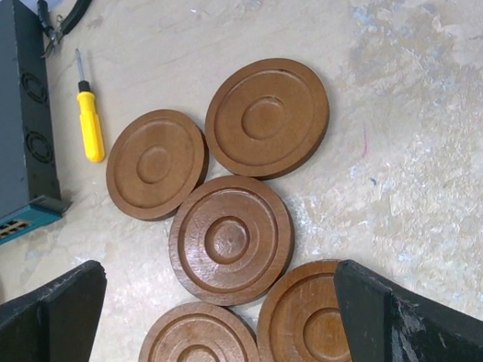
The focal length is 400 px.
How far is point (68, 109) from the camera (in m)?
0.457
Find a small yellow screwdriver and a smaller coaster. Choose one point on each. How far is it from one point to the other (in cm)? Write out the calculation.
Small yellow screwdriver: pixel (90, 118), depth ≈ 41.8 cm
Smaller coaster: pixel (157, 158), depth ≈ 38.3 cm
Difference in the image plane ≈ 9.0 cm
Depth difference = 41.8 - 38.3 = 3.5 cm
Distance = sqrt(difference in the image plane^2 + depth difference^2) = sqrt(9.0^2 + 3.5^2) = 9.7 cm
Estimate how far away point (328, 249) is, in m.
0.306
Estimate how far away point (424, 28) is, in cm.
31.2
